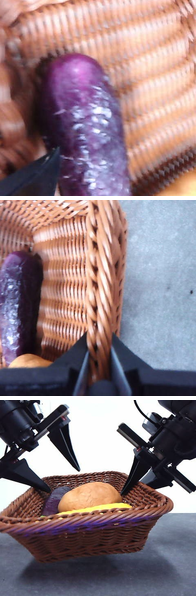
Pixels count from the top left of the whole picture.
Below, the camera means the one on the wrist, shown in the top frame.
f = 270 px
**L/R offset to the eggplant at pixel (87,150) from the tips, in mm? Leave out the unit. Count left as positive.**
+24

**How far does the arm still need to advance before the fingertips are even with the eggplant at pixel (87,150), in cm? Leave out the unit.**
0.8

